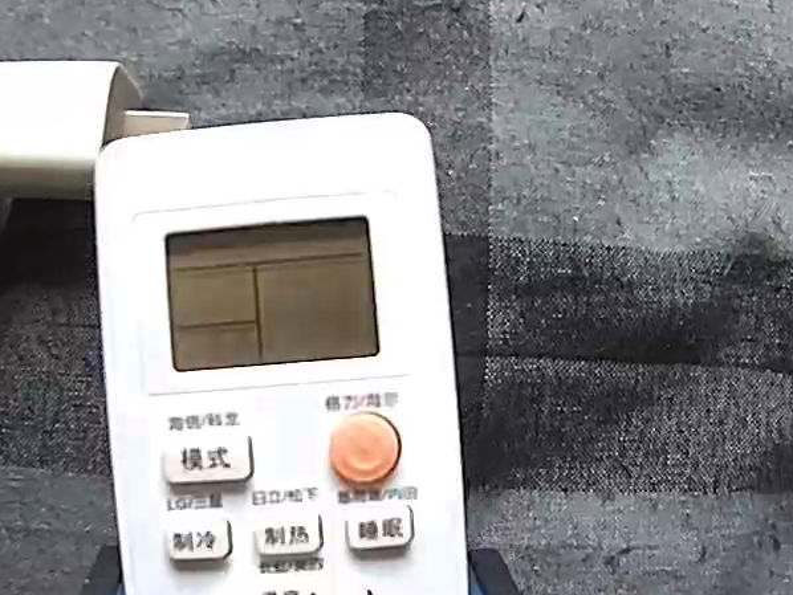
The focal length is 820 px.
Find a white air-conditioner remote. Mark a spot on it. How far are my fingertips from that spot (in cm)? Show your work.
Where the fingertips would meet: pixel (310, 583), depth ≈ 12.9 cm
White air-conditioner remote: pixel (269, 261), depth ≈ 10.5 cm
Ahead = object depth - fingertip depth = 10.5 - 12.9 = -2.4 cm
Right of the fingertips ≈ -0.5 cm
Down from the fingertips ≈ -4.9 cm
Straight-line distance = √(ahead² + right² + down²) = √((-2.4)² + (-0.5)² + (-4.9)²) = 5.5 cm
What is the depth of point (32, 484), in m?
0.171
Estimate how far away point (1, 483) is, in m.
0.171
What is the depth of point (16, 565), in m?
0.172
